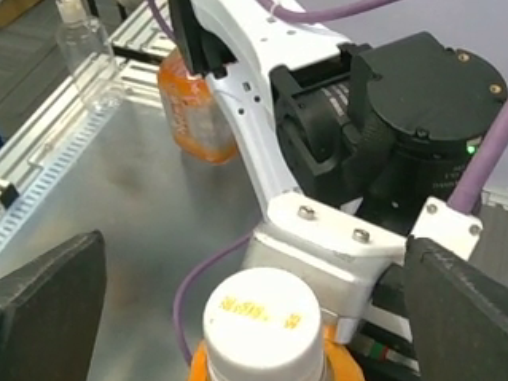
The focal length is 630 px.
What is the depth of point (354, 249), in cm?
19.3
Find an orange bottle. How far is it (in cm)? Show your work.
Pixel: (199, 125)
Edges: (165, 59), (217, 163)
Span in the image = √((217 - 165)² + (163 - 59)²) = 116 px
Actual span ≈ 15.8 cm
Distance from the camera = focal length × actual span / span in the image = 630 × 15.8 / 116 = 85.8 cm
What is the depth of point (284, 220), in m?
0.202
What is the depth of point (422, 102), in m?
0.249
